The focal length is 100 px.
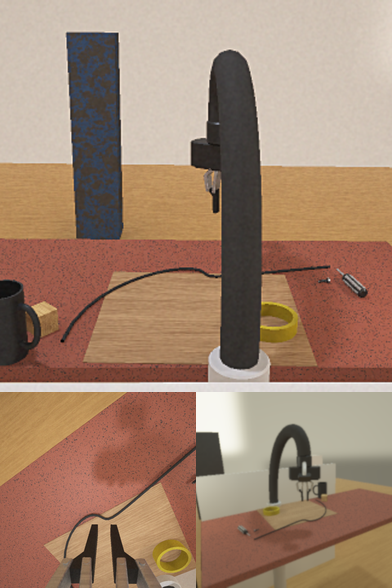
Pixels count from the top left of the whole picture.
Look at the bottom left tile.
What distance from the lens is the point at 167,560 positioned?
0.275m

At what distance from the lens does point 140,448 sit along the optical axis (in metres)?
0.199

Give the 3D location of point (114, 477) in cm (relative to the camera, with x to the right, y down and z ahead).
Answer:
(4.0, -3.0, 21.9)

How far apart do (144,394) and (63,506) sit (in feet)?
0.950

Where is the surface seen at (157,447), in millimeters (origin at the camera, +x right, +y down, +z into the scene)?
(128, -92, 196)

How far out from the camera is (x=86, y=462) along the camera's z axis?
0.702 feet

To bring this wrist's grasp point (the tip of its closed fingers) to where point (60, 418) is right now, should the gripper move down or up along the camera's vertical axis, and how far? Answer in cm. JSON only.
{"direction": "up", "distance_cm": 73.5}

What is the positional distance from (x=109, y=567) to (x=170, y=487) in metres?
0.288

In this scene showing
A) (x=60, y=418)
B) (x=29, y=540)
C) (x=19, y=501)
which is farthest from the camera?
(x=60, y=418)

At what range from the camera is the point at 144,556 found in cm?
27.5

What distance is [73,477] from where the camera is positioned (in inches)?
8.86

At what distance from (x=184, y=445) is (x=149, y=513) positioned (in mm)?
169

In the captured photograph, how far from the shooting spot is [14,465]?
1100 millimetres

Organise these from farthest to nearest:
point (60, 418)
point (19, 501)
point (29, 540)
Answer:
1. point (60, 418)
2. point (29, 540)
3. point (19, 501)

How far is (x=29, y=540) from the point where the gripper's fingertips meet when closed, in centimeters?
27.1

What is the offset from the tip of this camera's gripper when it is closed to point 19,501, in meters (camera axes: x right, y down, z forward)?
(-0.200, -0.022, 0.130)

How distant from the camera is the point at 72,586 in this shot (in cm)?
32.5

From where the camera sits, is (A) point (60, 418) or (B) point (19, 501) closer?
(B) point (19, 501)

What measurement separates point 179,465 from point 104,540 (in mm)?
261

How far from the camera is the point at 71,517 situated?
0.253 metres

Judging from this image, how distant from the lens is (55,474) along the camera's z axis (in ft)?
0.738

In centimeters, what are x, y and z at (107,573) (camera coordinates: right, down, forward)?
(3.0, 26.3, 30.0)

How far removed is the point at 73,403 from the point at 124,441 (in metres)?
1.036

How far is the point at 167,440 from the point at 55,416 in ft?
3.647

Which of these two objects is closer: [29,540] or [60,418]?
[29,540]
